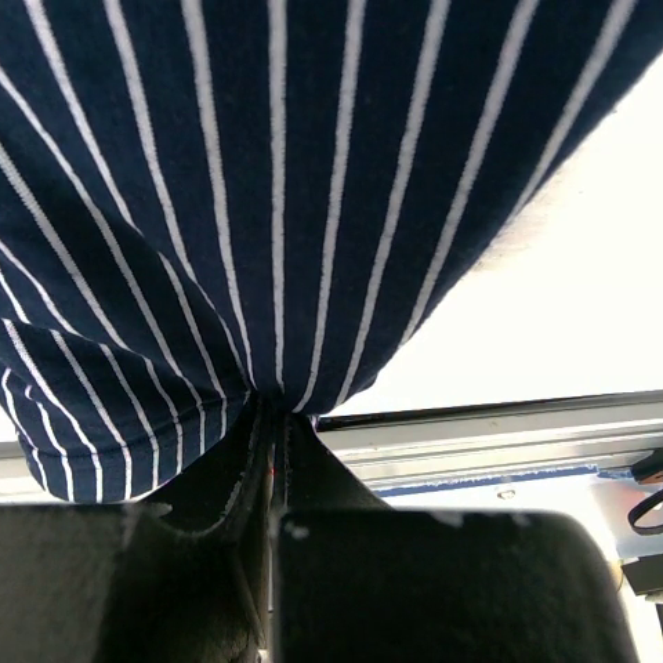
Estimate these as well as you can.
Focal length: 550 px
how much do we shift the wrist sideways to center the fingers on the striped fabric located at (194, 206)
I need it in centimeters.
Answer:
left: 1.1
